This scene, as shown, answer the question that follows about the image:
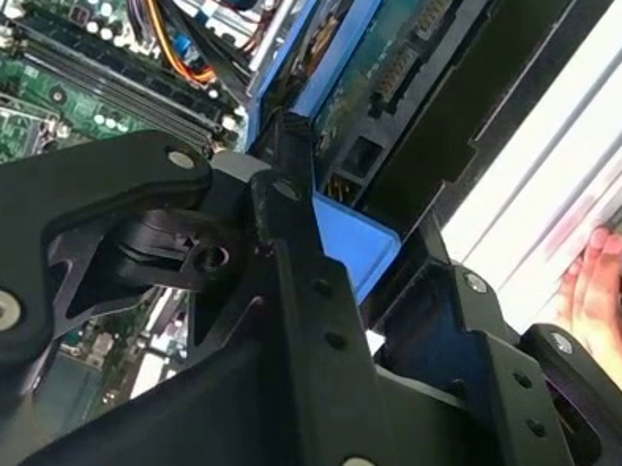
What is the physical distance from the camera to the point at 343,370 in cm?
7.6

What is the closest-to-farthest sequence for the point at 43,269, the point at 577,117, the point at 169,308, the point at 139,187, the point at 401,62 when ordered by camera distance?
the point at 43,269
the point at 139,187
the point at 401,62
the point at 169,308
the point at 577,117

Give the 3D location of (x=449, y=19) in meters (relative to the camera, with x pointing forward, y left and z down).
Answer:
(0.117, -0.026, -0.040)

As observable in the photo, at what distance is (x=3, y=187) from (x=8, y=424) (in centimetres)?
3.2

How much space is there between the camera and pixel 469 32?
117mm

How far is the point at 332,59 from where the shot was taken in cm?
15.2

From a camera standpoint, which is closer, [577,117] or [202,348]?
[202,348]

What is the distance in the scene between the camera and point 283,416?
0.070 m

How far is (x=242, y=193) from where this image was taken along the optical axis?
117 mm

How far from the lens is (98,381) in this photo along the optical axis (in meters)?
0.457

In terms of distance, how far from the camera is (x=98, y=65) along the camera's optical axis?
1.224 ft

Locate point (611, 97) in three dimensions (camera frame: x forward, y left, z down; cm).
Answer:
(42.3, -20.4, -9.2)

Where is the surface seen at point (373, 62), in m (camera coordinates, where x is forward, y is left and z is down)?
(0.131, -0.013, -0.036)

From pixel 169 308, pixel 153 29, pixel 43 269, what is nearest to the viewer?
pixel 43 269

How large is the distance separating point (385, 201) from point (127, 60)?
29.6 centimetres

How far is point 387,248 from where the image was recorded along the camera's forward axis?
129mm

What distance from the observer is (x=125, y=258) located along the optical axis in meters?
0.104

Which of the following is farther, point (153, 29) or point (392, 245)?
point (153, 29)

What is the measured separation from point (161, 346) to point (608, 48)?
0.389 meters

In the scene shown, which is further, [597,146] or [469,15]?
[597,146]

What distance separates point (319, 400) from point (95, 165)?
0.051 m

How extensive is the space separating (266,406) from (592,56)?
1.341ft

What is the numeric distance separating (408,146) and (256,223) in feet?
0.130
